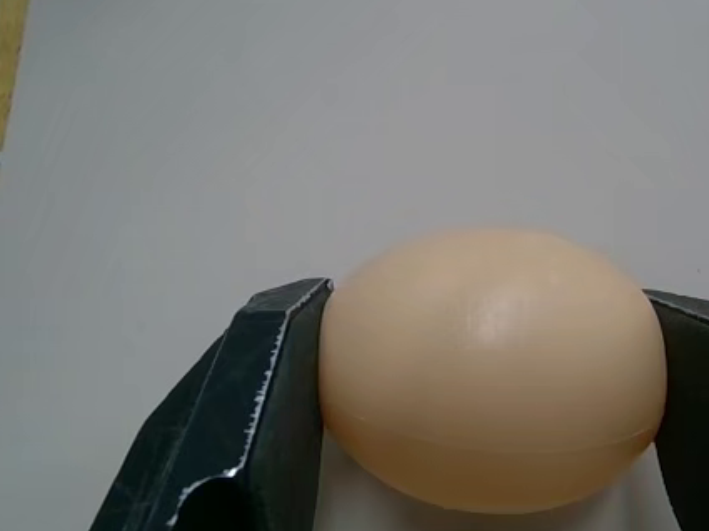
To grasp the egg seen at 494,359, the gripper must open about 4.5cm.
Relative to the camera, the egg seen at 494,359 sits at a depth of 7.6cm.
